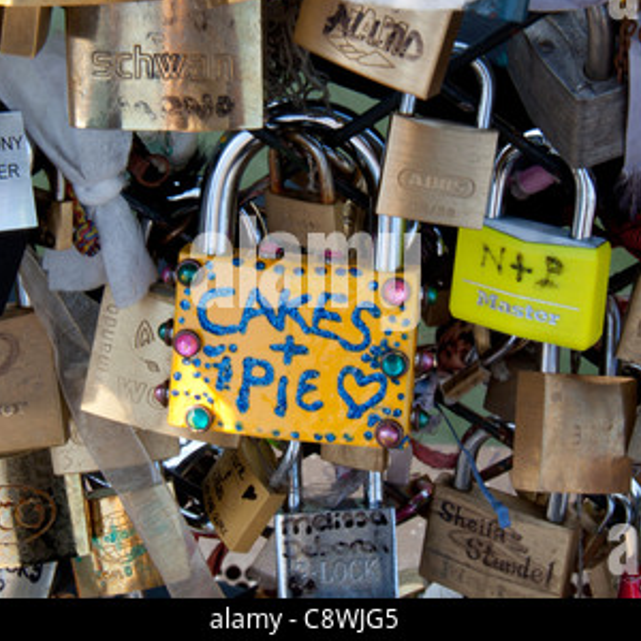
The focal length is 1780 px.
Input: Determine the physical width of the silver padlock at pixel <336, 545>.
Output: 0.035 m
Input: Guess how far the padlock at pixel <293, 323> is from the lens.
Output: 0.469 m
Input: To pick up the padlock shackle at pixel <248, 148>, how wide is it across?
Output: 0.054 m
